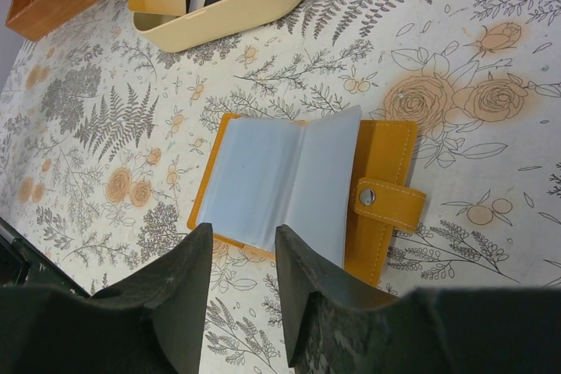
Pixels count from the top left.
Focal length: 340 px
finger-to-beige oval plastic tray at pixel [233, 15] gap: 8 inches
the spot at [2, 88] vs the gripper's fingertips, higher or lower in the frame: higher
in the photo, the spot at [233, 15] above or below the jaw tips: above
